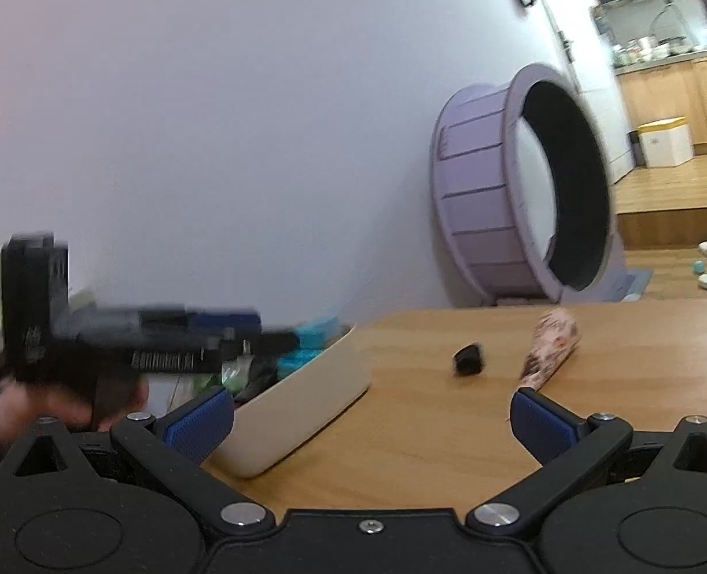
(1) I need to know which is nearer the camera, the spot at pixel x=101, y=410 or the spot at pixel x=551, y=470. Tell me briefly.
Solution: The spot at pixel x=551, y=470 sits closer.
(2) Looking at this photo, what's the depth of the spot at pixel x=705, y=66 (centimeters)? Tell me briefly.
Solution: Looks like 198.2 cm.
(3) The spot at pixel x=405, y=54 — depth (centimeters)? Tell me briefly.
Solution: Maybe 133.0 cm.
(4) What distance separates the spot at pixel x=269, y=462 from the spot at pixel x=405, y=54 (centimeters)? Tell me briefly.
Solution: Somewhere around 138.9 cm.
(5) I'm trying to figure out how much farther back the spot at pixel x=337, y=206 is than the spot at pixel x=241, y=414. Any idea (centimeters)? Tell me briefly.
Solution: 84.9 cm more distance.
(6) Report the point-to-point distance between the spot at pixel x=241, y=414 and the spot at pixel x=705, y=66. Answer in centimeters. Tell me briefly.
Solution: The distance is about 349.4 cm.
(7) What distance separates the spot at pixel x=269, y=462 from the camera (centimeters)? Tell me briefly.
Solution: Its depth is about 35.9 cm.
